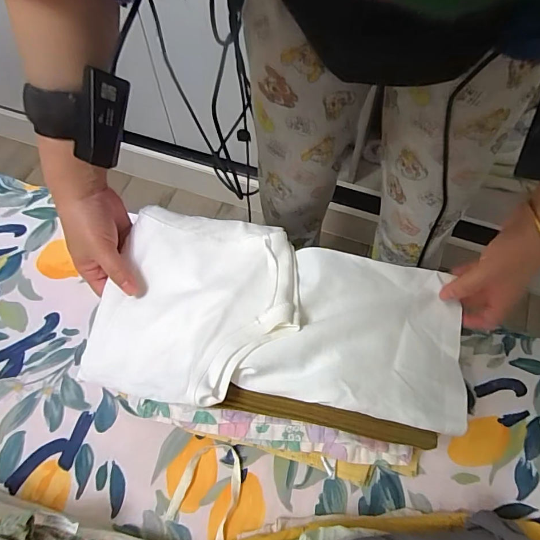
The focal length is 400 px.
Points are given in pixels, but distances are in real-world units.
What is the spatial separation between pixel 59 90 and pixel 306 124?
285mm

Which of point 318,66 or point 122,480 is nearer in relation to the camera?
point 122,480

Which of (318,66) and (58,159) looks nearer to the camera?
(58,159)

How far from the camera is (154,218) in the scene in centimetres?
41.5

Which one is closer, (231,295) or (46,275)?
(231,295)

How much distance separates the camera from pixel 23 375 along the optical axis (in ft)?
1.424

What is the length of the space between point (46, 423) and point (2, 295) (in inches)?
6.72

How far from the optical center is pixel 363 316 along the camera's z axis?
373 millimetres

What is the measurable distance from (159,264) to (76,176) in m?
0.105

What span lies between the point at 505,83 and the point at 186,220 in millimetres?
358

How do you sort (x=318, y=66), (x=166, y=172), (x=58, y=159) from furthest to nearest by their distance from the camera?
(x=166, y=172) > (x=318, y=66) > (x=58, y=159)

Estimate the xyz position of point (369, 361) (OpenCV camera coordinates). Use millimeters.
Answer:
(88, 82, 343)

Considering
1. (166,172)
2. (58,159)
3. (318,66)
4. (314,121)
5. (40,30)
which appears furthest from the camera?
(166,172)

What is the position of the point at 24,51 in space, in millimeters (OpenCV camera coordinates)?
(-192, -169, 339)

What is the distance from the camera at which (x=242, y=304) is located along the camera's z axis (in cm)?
36.3

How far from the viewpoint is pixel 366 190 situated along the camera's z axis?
1.079m

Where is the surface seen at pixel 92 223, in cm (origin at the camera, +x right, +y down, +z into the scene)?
(-16.4, -4.2, 38.3)

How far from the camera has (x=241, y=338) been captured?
1.114 ft

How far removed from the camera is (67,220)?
0.384 meters

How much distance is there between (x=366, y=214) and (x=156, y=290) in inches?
30.80

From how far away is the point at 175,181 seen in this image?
1.223 m

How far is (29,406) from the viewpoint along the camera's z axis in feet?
1.371

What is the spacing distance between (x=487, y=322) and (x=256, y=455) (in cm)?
26.9
